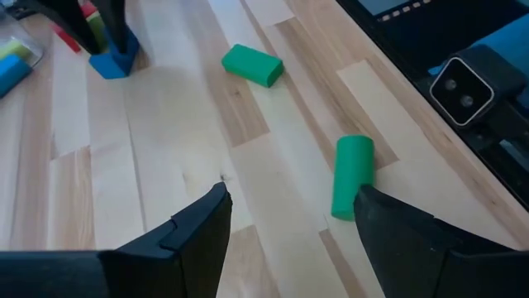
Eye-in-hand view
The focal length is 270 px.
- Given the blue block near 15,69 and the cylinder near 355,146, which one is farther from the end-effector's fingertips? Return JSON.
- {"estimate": "blue block"}
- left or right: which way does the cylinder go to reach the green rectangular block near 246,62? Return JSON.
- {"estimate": "left"}
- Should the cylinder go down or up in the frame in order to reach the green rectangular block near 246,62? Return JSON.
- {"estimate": "up"}
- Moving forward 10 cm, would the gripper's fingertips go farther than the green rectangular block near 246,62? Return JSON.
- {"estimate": false}
